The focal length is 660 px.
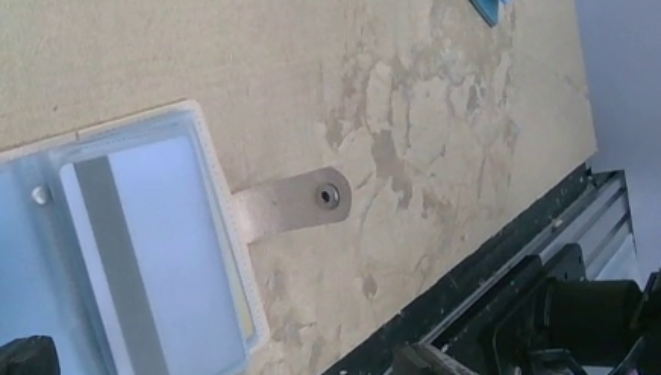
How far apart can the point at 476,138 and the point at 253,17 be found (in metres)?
0.225

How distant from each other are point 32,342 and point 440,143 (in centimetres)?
33.0

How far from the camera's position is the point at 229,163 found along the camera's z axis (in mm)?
270

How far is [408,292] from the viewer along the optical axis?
37.5 cm

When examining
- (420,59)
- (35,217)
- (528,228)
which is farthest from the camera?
(528,228)

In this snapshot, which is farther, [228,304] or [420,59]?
[420,59]

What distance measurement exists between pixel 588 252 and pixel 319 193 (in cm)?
45.2

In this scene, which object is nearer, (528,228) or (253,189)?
(253,189)

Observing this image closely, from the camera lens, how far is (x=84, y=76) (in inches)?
8.54

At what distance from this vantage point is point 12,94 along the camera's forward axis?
0.640ft

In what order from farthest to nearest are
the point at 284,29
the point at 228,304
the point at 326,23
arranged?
1. the point at 326,23
2. the point at 284,29
3. the point at 228,304

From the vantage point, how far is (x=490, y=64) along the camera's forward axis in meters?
0.500

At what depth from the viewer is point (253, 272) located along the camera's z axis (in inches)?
10.79

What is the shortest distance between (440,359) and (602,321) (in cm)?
38.2

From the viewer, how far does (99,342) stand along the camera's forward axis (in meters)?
0.200

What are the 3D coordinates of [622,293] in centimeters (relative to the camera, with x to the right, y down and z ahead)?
(19.8, 7.4, 46.7)

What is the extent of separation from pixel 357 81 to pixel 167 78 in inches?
5.17

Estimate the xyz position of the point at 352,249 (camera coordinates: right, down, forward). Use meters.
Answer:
(0.010, 0.032, 0.335)

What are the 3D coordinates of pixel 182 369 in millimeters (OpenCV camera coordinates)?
(-52, 64, 221)

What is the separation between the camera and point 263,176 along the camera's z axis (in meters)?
0.286

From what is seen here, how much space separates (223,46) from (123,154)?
0.267 feet

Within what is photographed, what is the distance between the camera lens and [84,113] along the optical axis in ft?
0.706

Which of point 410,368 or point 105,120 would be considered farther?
point 105,120
